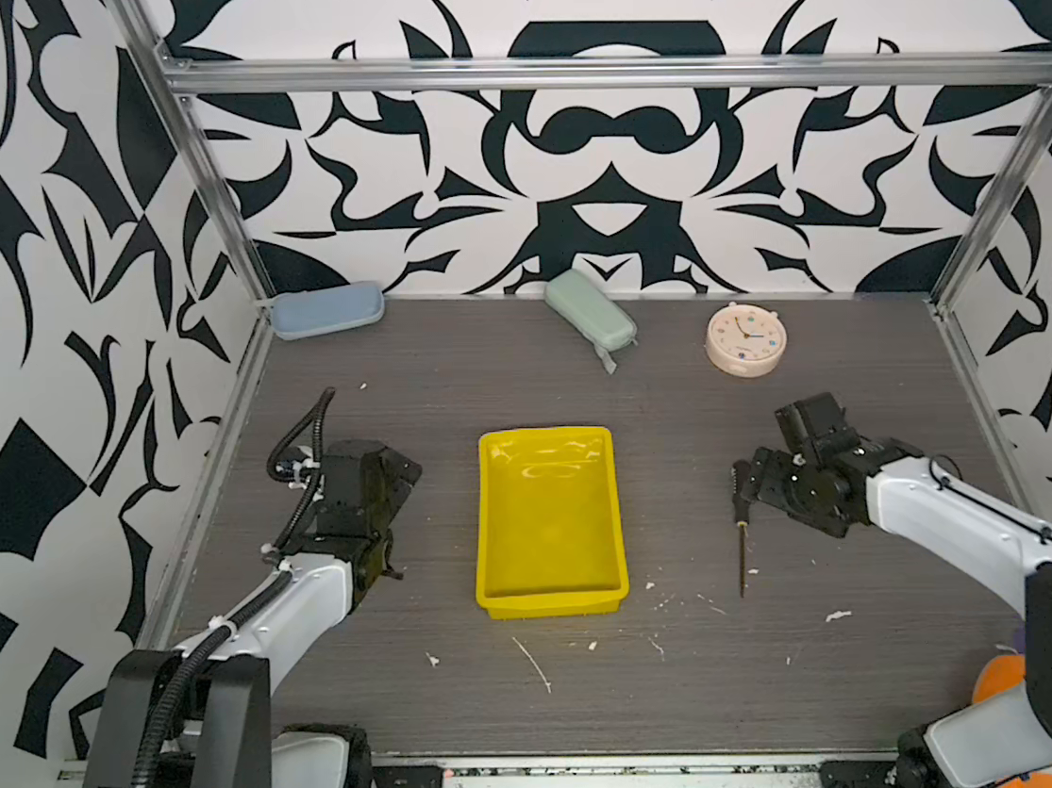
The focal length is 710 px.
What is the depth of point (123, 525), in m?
0.90
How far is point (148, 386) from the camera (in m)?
0.96
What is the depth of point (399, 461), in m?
0.85
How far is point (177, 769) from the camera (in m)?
0.43
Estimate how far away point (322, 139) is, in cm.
104.9
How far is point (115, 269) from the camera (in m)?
0.88
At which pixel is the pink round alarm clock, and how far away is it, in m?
(744, 340), 1.142 m
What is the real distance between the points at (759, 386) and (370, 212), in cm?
68.4
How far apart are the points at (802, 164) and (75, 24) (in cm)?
96.0
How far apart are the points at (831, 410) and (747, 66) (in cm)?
51.4
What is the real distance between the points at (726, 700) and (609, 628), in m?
0.16
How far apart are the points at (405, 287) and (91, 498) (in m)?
0.58
